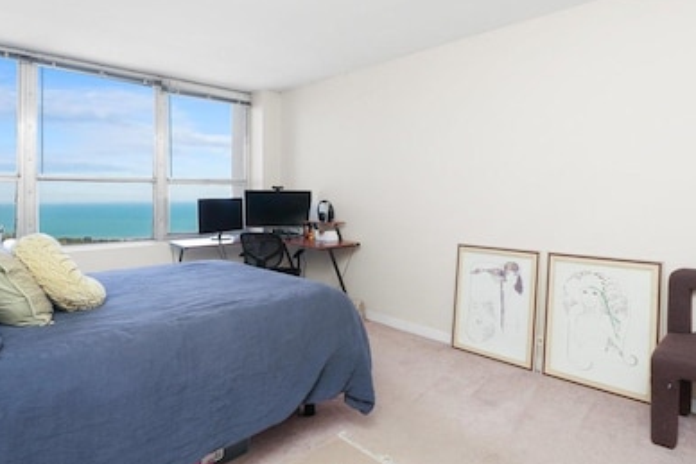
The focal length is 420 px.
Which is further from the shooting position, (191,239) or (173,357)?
(191,239)

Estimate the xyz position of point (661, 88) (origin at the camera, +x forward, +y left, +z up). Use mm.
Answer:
(2325, -1884, 863)

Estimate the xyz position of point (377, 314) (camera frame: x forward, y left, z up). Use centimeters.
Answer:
(421, -31, -79)

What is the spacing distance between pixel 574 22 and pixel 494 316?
2.16 meters

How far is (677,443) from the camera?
2.06 metres

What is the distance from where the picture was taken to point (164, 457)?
5.71 feet

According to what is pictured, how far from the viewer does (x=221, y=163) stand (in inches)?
208

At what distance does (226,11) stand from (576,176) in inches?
105

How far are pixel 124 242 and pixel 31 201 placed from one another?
0.85 meters

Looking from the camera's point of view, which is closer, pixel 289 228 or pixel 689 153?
pixel 689 153

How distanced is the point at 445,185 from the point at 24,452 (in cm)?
299

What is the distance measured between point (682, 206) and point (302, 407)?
8.07 feet

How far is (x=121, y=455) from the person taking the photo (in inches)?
64.2

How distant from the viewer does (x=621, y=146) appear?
8.25 feet

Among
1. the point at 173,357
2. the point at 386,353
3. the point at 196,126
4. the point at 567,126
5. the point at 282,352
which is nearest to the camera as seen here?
the point at 173,357

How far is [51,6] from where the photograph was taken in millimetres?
2891

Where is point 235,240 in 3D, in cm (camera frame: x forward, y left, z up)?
(487, 122, -8)

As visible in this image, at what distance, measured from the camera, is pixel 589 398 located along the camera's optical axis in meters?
2.55

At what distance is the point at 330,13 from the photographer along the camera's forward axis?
2884mm

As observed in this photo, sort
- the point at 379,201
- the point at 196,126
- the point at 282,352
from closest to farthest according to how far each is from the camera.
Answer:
the point at 282,352 < the point at 379,201 < the point at 196,126

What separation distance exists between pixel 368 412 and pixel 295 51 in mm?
2970

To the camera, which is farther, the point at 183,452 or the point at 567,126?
the point at 567,126

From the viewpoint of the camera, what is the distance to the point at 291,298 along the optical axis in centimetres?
222
